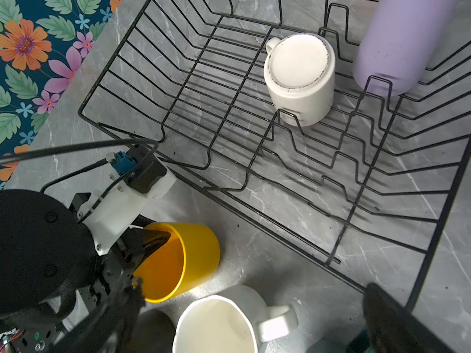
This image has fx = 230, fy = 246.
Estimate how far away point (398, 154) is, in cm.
30.9
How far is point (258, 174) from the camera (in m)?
0.360
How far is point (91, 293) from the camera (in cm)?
21.6
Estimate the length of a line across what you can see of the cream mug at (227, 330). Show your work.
Physical size ≈ 11.2 cm
Edges: (176, 330), (293, 330)
Size in the image = 293 - 176 = 117 px
